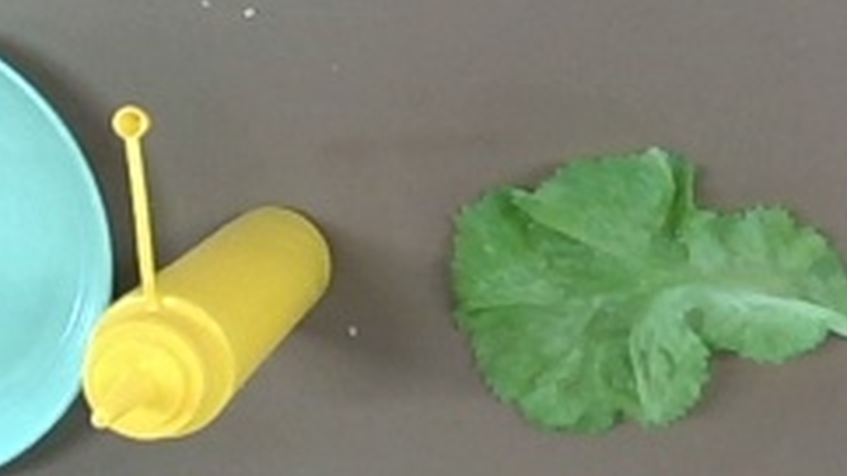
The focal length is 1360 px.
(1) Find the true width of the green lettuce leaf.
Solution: 0.141 m
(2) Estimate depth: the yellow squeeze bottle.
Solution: 0.419 m
